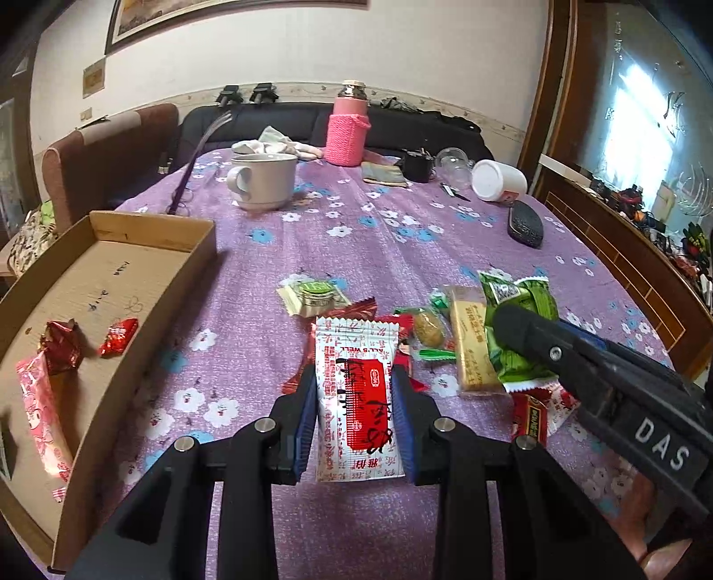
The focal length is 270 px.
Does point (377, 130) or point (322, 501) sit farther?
point (377, 130)

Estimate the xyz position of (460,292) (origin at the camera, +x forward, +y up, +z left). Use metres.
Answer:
(0.206, 0.006, -0.084)

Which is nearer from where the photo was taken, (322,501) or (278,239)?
(322,501)

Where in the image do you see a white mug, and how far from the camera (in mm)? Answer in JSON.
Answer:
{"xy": [263, 181], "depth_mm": 287}

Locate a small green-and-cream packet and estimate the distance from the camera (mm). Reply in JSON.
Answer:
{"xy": [314, 297], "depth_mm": 193}

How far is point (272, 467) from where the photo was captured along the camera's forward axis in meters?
0.065

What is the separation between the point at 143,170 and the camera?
1.067 meters

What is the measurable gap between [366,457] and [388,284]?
0.549ft

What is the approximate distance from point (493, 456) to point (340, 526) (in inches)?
3.49

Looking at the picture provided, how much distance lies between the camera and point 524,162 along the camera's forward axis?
130.1 centimetres

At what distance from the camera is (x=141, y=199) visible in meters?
0.320

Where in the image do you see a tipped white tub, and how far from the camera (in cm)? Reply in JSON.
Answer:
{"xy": [499, 181], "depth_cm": 44.0}

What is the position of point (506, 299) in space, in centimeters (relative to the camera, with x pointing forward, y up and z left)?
(11.7, 0.0, -7.3)

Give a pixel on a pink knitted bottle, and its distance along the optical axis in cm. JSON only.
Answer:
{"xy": [348, 130], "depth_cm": 46.8}

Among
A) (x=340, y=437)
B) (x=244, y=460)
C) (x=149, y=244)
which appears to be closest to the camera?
(x=244, y=460)

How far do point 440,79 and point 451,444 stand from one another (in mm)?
1888

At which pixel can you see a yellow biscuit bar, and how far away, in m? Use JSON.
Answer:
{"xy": [470, 341], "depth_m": 0.183}

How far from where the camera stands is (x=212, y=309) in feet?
0.629

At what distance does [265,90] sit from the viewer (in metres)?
1.158

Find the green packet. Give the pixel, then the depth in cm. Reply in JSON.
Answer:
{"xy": [515, 364], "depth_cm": 10.5}

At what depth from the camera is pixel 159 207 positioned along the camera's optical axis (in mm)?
297

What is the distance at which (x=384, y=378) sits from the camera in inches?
4.48

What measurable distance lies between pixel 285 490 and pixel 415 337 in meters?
0.132
